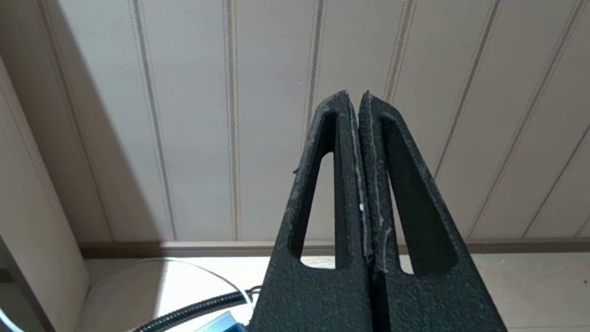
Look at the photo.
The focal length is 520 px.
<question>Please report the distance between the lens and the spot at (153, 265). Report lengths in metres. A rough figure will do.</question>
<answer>roughly 1.22 m</answer>
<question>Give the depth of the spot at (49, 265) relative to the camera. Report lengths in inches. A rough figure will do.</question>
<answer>roughly 38 in</answer>
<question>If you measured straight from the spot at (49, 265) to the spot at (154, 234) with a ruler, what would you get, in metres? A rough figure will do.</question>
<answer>roughly 0.29 m</answer>
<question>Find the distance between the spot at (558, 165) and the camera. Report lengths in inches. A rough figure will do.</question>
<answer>roughly 41 in</answer>
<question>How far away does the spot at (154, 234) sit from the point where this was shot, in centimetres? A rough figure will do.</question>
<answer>roughly 122 cm</answer>
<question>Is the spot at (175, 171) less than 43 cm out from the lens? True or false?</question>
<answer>false</answer>
